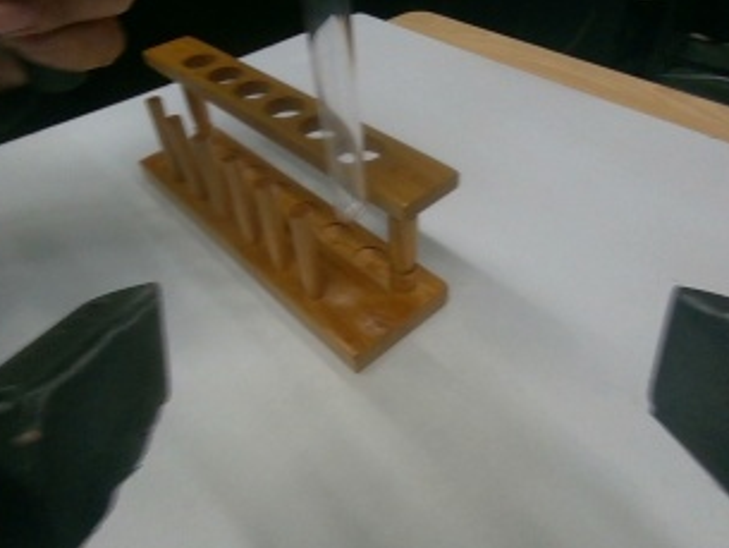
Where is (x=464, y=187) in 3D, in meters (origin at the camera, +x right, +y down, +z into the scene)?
(0.069, -0.059, 0.360)

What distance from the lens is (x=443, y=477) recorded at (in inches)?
8.59

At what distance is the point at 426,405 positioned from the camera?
24.3cm

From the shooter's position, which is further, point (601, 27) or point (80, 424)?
point (601, 27)

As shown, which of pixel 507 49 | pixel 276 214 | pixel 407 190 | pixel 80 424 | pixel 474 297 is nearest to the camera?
pixel 80 424

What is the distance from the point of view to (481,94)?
0.454 meters

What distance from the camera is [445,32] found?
60.2cm

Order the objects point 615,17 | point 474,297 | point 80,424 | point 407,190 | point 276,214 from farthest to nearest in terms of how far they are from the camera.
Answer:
point 615,17 > point 474,297 > point 276,214 > point 407,190 > point 80,424

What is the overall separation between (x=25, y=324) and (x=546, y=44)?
1523 mm

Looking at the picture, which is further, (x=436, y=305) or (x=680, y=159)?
(x=680, y=159)

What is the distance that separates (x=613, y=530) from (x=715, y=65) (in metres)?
2.076

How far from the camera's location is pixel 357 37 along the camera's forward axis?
1.835ft

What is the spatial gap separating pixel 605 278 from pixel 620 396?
0.251 feet

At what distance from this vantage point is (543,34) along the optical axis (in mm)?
1450

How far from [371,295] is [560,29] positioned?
1.438 meters

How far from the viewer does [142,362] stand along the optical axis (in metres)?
0.078

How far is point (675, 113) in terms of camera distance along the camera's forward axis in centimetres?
45.5

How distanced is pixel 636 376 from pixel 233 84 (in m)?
0.263

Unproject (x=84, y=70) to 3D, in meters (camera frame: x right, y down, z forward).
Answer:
(-0.110, -0.080, 0.202)

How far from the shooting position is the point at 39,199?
0.374 m

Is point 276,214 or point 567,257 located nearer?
point 276,214

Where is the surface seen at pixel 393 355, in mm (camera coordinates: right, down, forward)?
(14, 41, 263)
